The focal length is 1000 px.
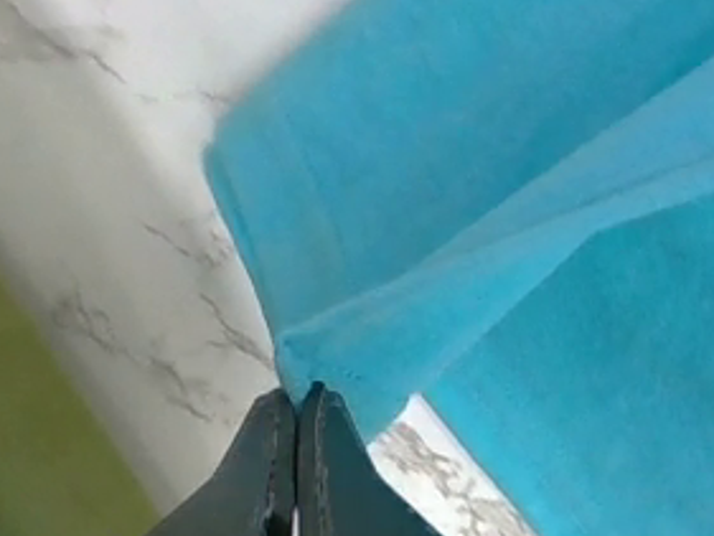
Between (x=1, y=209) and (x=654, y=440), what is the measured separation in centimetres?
18.0

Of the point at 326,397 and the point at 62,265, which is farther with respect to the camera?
the point at 62,265

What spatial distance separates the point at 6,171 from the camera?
0.877 feet

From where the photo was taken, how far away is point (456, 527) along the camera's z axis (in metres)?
0.252

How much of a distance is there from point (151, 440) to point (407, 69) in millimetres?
122

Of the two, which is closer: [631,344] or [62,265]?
[631,344]

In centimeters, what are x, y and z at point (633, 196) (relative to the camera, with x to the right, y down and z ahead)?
(6.0, -1.5, 22.0)

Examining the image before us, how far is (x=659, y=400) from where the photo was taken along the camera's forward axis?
237mm

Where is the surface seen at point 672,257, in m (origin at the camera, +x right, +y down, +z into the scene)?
(0.071, -0.002, 0.229)

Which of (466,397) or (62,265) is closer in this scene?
(466,397)

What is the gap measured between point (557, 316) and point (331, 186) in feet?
0.202

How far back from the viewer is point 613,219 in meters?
0.222

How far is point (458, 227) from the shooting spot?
230 mm

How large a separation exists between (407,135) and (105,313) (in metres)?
0.097

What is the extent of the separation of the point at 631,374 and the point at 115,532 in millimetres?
132

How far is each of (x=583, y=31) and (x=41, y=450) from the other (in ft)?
0.517

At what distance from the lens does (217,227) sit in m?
0.254

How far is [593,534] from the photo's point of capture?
9.65 inches

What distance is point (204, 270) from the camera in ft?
0.842

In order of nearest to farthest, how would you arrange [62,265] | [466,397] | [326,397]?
[326,397] < [466,397] < [62,265]

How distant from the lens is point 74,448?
0.810ft

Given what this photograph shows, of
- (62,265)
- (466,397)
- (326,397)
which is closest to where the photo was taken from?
(326,397)

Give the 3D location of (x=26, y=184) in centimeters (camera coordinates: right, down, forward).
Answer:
(-8.9, -2.3, 26.6)
